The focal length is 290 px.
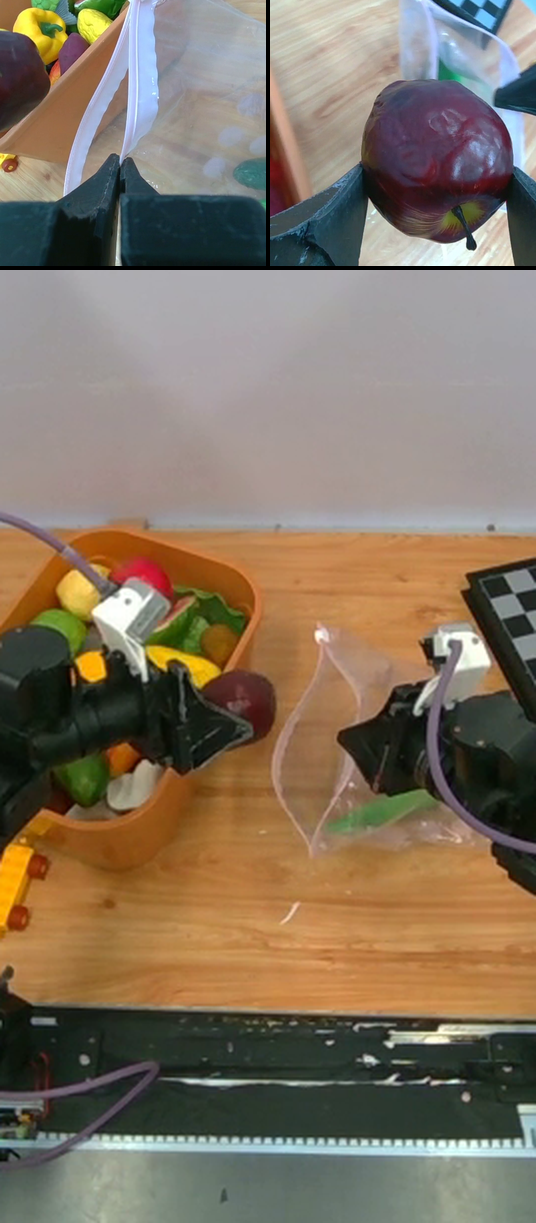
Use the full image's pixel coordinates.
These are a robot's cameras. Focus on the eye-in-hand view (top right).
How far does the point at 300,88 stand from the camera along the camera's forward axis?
16.88 inches

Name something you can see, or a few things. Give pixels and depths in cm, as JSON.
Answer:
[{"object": "dark red toy apple", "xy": [437, 158], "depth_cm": 11.3}]

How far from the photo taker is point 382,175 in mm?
122

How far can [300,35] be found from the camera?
461mm

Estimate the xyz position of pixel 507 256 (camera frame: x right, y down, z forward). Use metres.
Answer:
(0.156, 0.184, 0.417)

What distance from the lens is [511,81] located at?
0.746ft

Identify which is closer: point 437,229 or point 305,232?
point 305,232

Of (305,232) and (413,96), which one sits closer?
(305,232)

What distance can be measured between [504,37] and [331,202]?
0.600 meters

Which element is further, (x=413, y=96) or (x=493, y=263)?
(x=493, y=263)

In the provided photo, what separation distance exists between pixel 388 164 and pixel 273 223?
4.9cm

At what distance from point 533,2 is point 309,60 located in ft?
1.888

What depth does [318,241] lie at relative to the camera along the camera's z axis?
79 mm

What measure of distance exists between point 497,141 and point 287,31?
0.425 metres

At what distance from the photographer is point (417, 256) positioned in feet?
1.262

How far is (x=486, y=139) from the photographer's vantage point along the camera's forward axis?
0.118m

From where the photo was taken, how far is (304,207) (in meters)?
0.094

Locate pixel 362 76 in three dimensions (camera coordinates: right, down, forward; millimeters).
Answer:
(-60, -87, 464)
